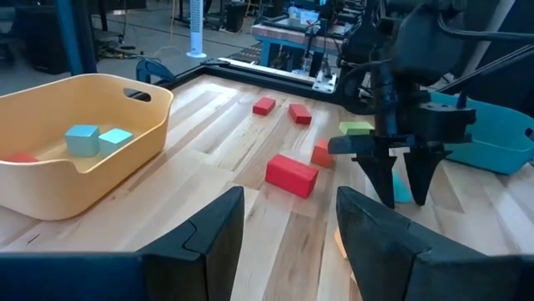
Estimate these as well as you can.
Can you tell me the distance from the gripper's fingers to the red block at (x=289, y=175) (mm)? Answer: ~225 millimetres
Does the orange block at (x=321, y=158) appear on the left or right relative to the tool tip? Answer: right
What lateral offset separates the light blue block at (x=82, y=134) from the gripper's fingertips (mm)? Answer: left 242 millimetres
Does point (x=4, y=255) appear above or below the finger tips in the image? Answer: below
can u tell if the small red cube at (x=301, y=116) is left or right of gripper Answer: right
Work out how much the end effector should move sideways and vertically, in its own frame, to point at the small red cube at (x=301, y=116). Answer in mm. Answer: right 51 millimetres / down 56 millimetres
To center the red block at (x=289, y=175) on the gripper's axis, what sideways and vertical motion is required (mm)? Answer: right 15 millimetres / down 84 millimetres
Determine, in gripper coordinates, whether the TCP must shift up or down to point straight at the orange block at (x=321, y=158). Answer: down
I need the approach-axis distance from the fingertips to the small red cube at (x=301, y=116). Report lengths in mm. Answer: ~414 millimetres
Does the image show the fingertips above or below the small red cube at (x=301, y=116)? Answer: below
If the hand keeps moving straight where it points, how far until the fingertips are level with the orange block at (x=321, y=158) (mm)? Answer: ~279 millimetres
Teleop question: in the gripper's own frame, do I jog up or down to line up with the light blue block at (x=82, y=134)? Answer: down
